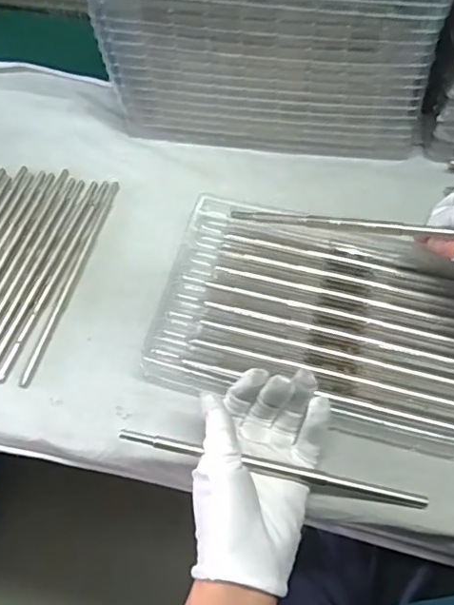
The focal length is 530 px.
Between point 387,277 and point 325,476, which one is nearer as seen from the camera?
point 325,476

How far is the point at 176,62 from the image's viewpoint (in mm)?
466

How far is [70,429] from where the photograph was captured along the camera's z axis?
39.6cm

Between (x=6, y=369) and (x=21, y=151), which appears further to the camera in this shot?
(x=21, y=151)

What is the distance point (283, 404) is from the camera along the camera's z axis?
0.361 meters

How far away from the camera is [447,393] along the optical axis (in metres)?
0.392

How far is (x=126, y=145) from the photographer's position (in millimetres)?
533

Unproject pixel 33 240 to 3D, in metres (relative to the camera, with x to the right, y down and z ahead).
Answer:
(-0.177, -0.057, 0.482)

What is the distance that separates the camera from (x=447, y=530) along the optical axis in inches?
14.26

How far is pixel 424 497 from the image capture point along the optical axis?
1.200ft

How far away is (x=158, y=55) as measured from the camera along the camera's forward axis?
1.538 ft

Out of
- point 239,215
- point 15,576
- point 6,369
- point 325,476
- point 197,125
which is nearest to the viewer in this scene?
point 325,476

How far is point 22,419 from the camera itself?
40.0 cm

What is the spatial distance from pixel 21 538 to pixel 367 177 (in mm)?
899

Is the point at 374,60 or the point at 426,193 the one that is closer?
the point at 374,60

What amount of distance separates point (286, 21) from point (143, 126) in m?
0.176

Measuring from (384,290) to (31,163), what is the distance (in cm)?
35.8

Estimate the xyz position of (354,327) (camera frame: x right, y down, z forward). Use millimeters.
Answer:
(99, 20, 416)

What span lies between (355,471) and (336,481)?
24mm

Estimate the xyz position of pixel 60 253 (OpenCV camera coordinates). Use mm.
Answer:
(-150, -44, 474)

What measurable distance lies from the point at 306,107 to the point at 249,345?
22.5 cm

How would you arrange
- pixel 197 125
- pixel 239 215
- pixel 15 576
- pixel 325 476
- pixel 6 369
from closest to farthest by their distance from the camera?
pixel 325 476, pixel 6 369, pixel 239 215, pixel 197 125, pixel 15 576

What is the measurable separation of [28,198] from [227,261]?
0.208m
